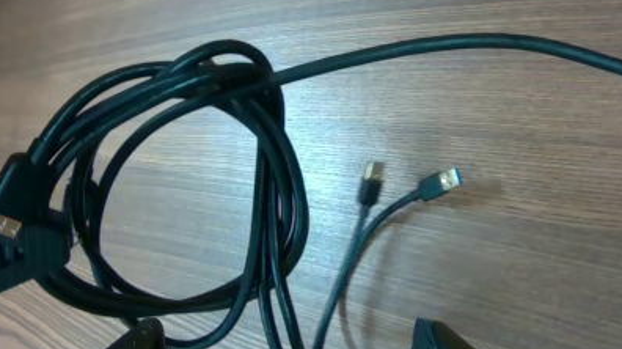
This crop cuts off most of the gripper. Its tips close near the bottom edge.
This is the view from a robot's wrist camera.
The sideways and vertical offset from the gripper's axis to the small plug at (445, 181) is 4.1 inches to the right and 3.7 inches down.
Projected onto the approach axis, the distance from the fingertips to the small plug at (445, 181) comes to 9.8 inches.
